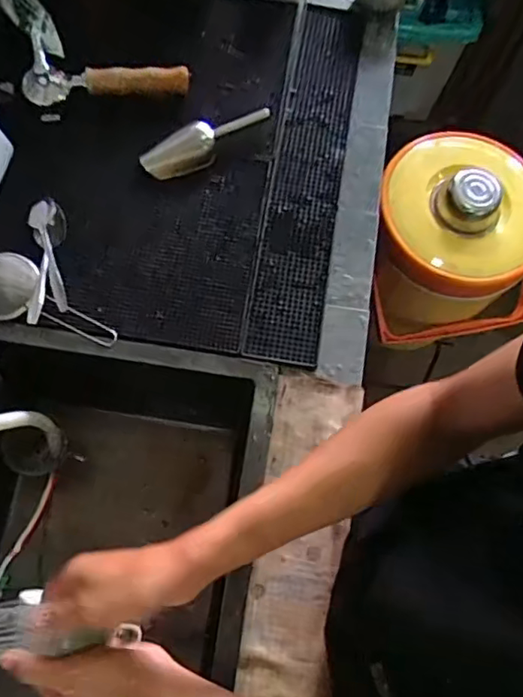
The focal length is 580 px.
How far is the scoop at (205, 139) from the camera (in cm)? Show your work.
Edges: (152, 178), (267, 107)
Real span ≈ 18.6 cm
Span in the image = √((267 − 152)² + (178 − 107)²) = 135 px
Depth = focal length × real span ÷ span in the image = 580 × 18.6 ÷ 135 = 79.9 cm
